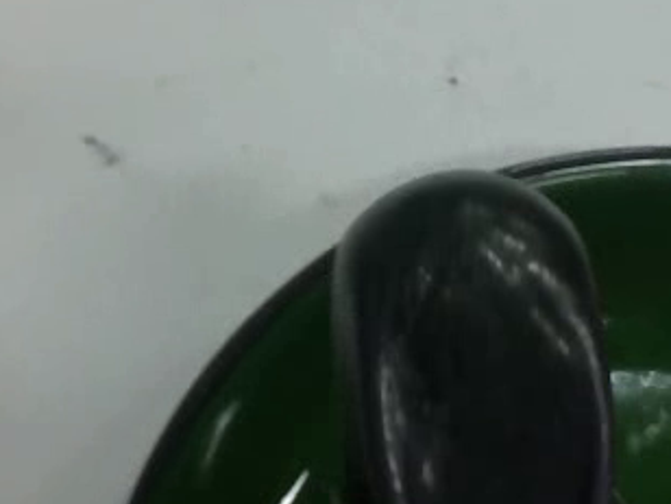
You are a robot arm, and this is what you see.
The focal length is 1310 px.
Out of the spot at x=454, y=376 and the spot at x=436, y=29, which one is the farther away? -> the spot at x=436, y=29
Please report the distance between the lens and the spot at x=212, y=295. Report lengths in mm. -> 300 mm
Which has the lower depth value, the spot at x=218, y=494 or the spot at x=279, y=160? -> the spot at x=218, y=494
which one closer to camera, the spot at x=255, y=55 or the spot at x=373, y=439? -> the spot at x=373, y=439
